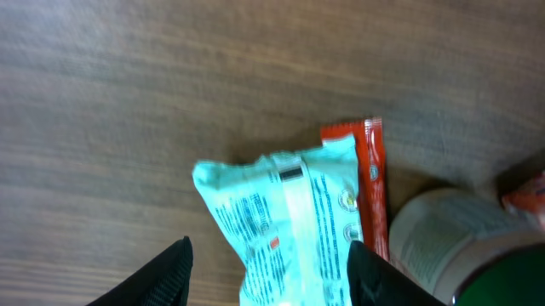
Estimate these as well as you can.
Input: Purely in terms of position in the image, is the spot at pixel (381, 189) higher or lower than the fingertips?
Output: Higher.
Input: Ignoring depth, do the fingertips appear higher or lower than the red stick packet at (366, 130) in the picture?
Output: Lower.
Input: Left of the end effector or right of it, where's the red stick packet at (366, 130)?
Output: Right.
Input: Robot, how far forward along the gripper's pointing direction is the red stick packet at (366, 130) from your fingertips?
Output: 6.7 cm.
